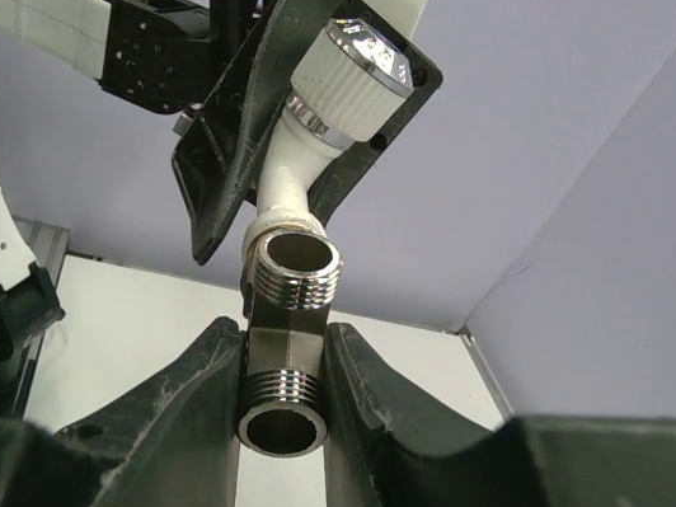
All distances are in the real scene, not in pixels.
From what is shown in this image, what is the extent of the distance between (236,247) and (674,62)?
68.0cm

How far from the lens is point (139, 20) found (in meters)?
0.31

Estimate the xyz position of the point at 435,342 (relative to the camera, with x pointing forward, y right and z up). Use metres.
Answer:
(0.994, 0.171, -0.159)

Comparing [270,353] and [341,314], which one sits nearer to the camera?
[270,353]

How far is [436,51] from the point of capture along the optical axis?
0.73m

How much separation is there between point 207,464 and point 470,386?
0.90 m

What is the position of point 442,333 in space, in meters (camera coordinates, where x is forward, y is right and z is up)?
(1.036, 0.193, -0.149)

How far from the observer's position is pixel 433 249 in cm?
94.9

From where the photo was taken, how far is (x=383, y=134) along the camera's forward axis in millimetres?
235

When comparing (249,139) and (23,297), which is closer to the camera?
(249,139)

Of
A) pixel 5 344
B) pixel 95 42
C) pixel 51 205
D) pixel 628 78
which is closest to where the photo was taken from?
pixel 95 42

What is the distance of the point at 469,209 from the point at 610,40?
299 mm

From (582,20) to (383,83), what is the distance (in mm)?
687

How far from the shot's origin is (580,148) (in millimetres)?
878

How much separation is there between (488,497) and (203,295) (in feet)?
2.64

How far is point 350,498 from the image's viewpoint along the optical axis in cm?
8.6

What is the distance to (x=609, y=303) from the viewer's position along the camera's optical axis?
81.9 centimetres

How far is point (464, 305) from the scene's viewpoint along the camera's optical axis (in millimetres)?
1053

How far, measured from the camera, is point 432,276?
988 millimetres

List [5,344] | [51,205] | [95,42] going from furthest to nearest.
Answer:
[51,205] → [5,344] → [95,42]

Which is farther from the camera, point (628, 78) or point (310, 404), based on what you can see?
point (628, 78)

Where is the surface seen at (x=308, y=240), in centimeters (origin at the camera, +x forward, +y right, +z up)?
(13.7, -0.8, 0.3)

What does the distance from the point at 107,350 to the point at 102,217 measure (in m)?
0.22
